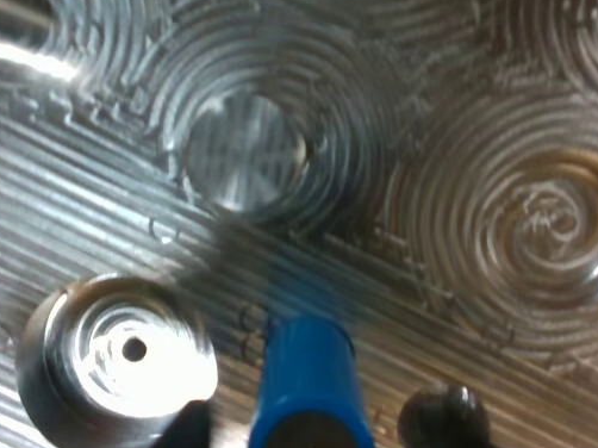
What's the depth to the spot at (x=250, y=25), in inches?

Around 5.5 in

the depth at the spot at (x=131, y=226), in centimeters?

Around 14.4 cm

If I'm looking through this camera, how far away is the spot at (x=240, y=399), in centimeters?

Around 14.8 cm

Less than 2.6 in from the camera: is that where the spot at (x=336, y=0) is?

No

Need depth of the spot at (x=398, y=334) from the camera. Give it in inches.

Around 5.8 in

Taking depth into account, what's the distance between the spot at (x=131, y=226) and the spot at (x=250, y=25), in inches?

Around 1.8 in

